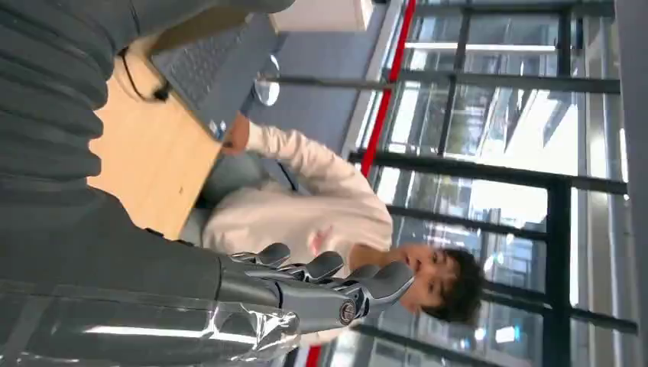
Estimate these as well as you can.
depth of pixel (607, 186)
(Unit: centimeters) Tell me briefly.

The depth of pixel (607, 186) is 301.7 centimeters.

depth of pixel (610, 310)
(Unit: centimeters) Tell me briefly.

The depth of pixel (610, 310) is 269.9 centimeters.

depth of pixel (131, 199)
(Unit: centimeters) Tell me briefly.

The depth of pixel (131, 199) is 57.9 centimeters.

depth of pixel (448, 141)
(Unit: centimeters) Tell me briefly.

The depth of pixel (448, 141) is 401.2 centimeters.

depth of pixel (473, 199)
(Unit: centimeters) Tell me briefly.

The depth of pixel (473, 199) is 371.4 centimeters.

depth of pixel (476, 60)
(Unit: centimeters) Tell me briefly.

The depth of pixel (476, 60) is 422.3 centimeters.

